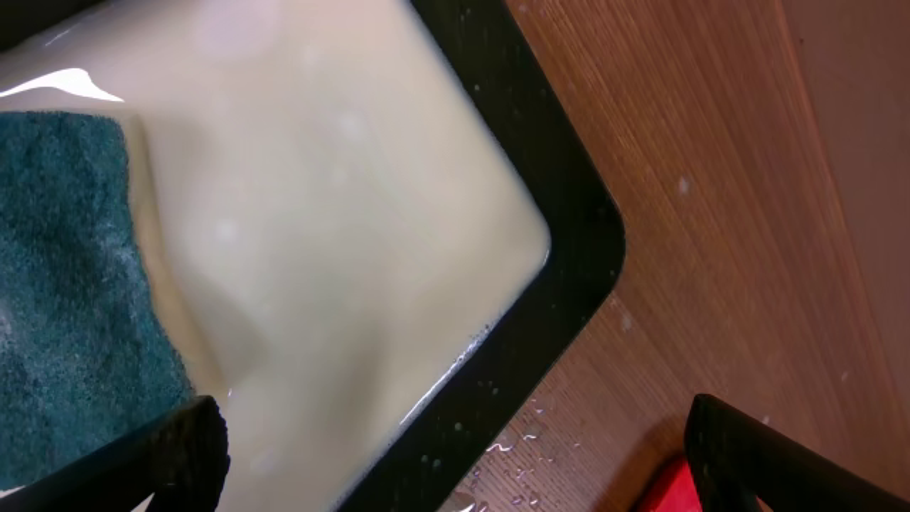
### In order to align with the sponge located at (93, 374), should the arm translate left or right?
left

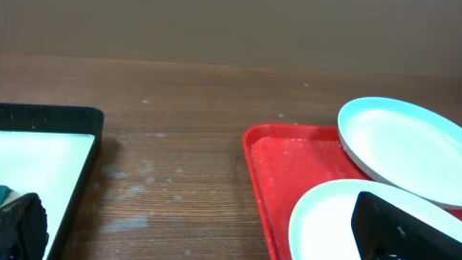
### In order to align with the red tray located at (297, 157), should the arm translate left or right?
right

